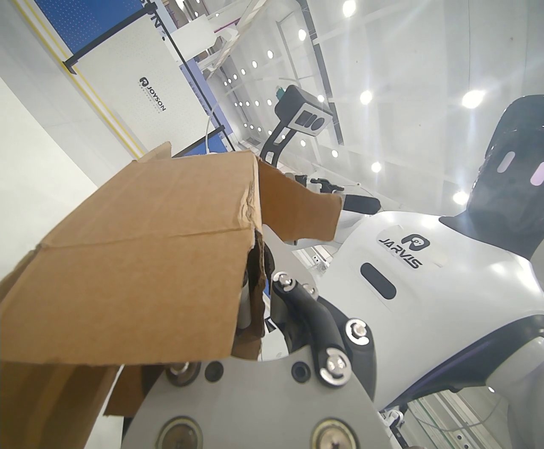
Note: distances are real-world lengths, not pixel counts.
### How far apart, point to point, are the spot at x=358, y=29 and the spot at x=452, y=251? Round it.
5.28m

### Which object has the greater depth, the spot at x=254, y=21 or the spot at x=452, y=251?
the spot at x=254, y=21

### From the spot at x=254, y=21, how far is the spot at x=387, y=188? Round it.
5.60m

